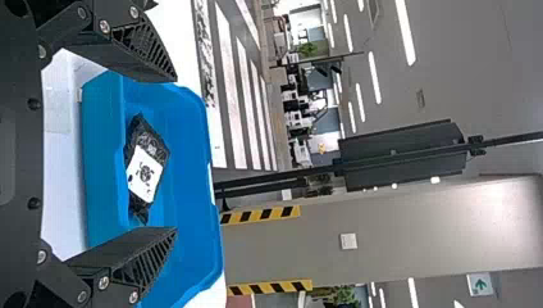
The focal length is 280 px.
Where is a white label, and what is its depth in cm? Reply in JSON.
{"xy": [144, 171], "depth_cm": 38.0}
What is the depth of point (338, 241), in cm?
234.6
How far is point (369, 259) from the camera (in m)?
2.298
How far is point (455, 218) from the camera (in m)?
2.220
